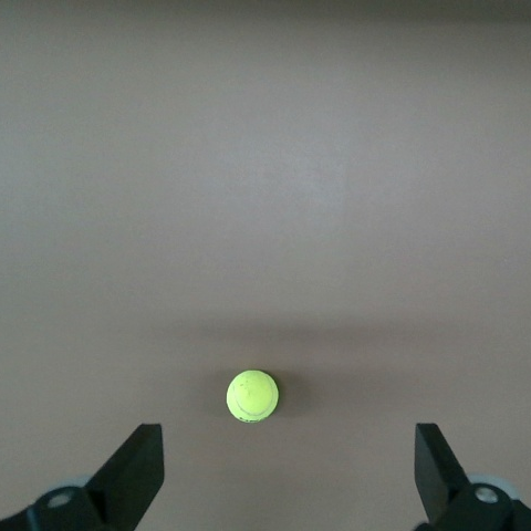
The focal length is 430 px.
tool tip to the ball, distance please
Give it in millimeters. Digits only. 387
